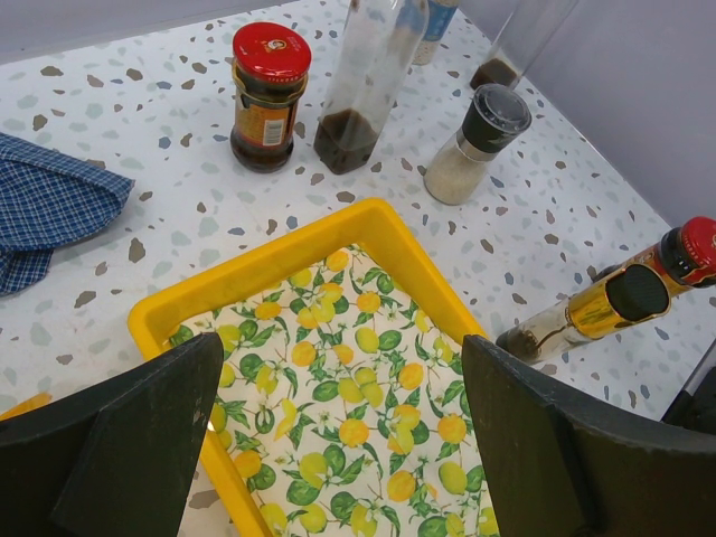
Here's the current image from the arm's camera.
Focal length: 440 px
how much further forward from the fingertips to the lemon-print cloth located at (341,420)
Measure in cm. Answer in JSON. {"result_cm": 6}
